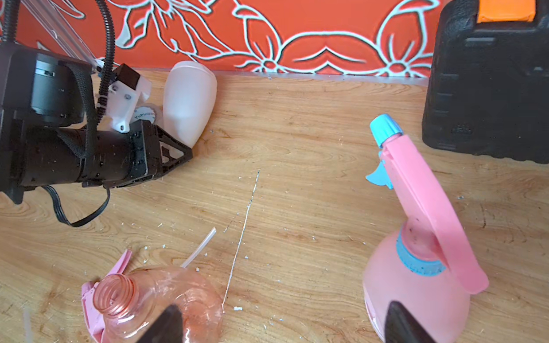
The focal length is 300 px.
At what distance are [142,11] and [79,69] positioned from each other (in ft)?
1.15

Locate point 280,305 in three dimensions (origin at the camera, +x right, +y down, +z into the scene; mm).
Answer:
(7, 132, 327)

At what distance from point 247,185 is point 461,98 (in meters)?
0.28

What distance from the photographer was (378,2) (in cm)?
39.8

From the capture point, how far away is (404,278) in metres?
0.20

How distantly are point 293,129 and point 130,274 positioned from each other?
0.928ft

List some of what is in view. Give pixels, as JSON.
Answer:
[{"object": "orange bottle", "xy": [163, 304]}, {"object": "pink bottle", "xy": [416, 304]}]

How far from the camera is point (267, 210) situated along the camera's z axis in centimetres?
39.3

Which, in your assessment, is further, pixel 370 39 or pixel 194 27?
pixel 194 27

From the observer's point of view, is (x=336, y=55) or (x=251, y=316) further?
(x=336, y=55)

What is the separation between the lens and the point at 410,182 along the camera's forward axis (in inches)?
5.96

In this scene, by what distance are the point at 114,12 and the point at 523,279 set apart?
75.4 cm

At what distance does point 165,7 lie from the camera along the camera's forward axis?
539mm

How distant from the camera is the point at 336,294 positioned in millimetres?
317

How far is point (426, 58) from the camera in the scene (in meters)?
0.44

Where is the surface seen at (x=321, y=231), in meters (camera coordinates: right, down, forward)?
(0.056, 0.066, 0.357)

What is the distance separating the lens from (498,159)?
34.3cm

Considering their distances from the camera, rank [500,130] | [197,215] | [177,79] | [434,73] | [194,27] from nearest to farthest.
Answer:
1. [434,73]
2. [500,130]
3. [197,215]
4. [177,79]
5. [194,27]
